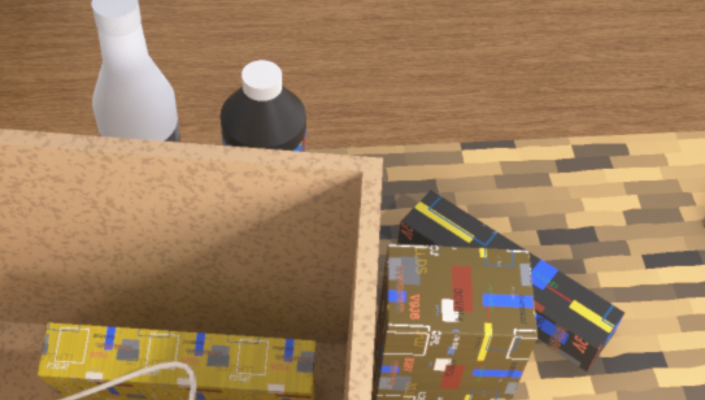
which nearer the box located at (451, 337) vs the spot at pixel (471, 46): The box located at (451, 337)
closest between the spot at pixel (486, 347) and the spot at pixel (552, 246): The spot at pixel (486, 347)
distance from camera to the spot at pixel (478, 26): 2.27 m
